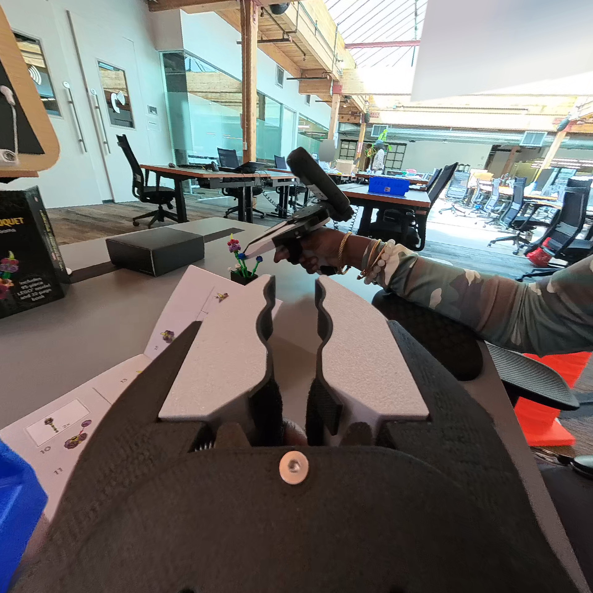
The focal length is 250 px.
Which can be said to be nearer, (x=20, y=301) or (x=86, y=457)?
(x=86, y=457)

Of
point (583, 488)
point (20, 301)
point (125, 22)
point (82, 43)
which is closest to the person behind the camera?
point (583, 488)

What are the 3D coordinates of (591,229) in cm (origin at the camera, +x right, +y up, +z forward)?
(283.7, 64.5, 238.9)

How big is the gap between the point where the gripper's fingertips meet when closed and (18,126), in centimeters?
47.9

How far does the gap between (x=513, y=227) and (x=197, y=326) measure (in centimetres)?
497.5

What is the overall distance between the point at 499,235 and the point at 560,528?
5617 millimetres

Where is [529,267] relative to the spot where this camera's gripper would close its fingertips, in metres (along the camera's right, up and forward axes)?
(2.908, 0.351, 2.960)

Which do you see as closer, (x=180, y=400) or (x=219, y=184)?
(x=180, y=400)

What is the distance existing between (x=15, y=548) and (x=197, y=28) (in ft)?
20.841

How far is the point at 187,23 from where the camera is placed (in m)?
4.036

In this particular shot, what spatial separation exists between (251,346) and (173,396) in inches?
1.02

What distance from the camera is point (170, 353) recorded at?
81mm

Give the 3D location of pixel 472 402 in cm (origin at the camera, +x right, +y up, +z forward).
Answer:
(4.6, -2.8, 6.5)

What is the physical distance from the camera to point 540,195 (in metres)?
3.713

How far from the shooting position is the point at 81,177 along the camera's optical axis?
3.846 m

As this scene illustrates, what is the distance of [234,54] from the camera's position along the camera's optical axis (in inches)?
190.42

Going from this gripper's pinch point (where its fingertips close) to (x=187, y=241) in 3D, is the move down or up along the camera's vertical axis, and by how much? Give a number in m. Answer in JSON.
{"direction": "up", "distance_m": 0.090}

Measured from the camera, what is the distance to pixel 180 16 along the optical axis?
3.944 meters

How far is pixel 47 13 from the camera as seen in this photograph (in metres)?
3.096

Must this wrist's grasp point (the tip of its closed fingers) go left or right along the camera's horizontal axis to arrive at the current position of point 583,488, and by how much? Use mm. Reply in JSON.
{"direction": "right", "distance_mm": 219}

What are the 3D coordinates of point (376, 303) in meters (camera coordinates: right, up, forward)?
(0.115, -0.010, 0.359)

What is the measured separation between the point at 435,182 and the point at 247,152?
3.322 m

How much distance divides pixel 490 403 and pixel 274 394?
0.205m

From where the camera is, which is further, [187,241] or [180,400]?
[187,241]

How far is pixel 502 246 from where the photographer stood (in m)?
3.937

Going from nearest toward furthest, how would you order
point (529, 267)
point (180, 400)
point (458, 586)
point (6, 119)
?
point (458, 586), point (180, 400), point (6, 119), point (529, 267)

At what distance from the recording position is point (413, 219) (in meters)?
2.065
